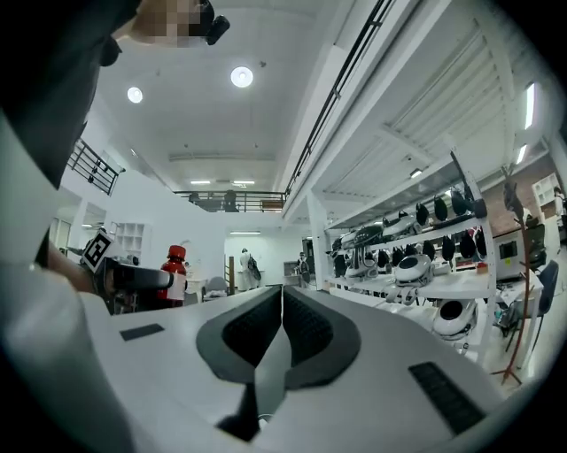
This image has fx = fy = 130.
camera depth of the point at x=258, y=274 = 4.8 meters
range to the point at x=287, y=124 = 4.2 meters
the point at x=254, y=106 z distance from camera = 3.6 meters
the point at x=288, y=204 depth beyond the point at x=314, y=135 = 1.3 meters
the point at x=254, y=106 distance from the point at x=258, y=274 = 6.0 meters
